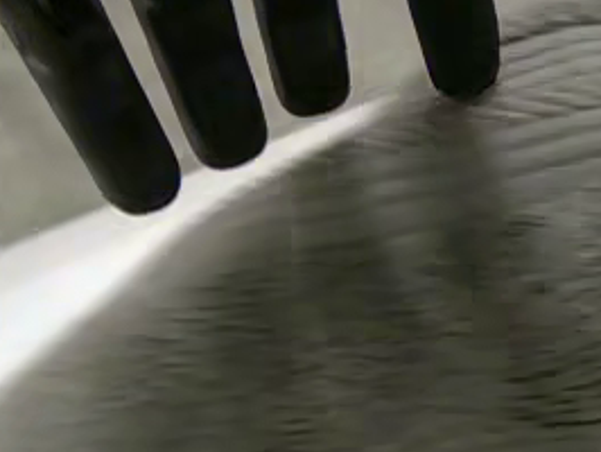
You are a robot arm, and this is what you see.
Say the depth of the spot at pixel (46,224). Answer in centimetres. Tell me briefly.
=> I'd say 73.2 centimeters.
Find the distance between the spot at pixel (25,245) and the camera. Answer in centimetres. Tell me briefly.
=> I'd estimate 70.1 centimeters.
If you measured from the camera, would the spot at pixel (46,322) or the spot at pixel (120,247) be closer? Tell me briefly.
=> The spot at pixel (46,322), it seems.
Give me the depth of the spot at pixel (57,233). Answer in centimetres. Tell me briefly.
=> That's 69.8 centimeters.
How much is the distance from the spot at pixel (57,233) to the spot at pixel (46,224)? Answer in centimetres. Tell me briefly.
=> 3.8 centimeters
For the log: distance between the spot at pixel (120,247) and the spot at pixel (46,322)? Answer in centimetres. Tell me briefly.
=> Approximately 11.8 centimeters.
